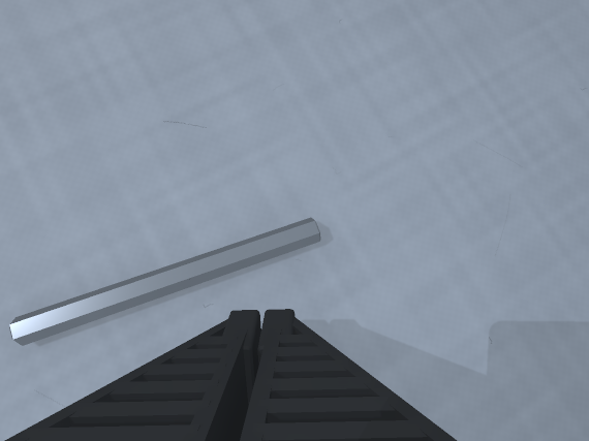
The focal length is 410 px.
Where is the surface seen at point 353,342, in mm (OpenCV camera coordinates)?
(17, 36, 118)

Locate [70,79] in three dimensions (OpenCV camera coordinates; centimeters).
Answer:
(-7.0, -4.4, 13.0)

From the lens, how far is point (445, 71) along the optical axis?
142 millimetres

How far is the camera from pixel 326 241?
0.12 m

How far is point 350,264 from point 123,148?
3.06 inches

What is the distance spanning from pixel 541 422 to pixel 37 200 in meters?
0.16

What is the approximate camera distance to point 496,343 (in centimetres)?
12.1

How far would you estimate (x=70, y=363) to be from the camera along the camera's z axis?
111mm

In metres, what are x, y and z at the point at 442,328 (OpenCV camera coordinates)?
(0.045, 0.033, 0.121)

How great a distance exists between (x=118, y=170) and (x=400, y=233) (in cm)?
8.8

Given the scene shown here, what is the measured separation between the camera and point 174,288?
113 mm

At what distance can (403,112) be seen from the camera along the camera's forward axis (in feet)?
0.45

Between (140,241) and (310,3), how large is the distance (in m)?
0.10

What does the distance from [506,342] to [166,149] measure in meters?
0.12

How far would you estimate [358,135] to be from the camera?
0.13 metres

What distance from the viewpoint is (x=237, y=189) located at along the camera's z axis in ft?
0.41

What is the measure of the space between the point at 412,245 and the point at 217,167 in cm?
6.5

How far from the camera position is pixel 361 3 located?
0.14 meters
